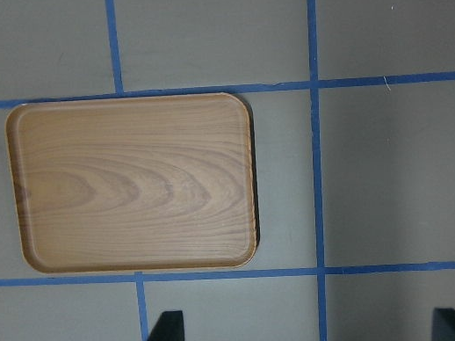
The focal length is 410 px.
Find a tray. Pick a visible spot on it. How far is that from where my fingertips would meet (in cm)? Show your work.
Where the fingertips would meet: pixel (305, 319), depth ≈ 16.0 cm
Tray: pixel (140, 183), depth ≈ 52.6 cm
Forward = object depth − fingertip depth = 52.6 − 16.0 = 36.6 cm
Right of the fingertips ≈ -18.5 cm
Down from the fingertips ≈ -4.5 cm
Distance = √(forward² + right² + down²) = √(36.6² + (-18.5)² + (-4.5)²) = 41.3 cm
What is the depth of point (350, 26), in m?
0.491
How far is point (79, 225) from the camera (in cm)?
53.7
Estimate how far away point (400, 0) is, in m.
0.484
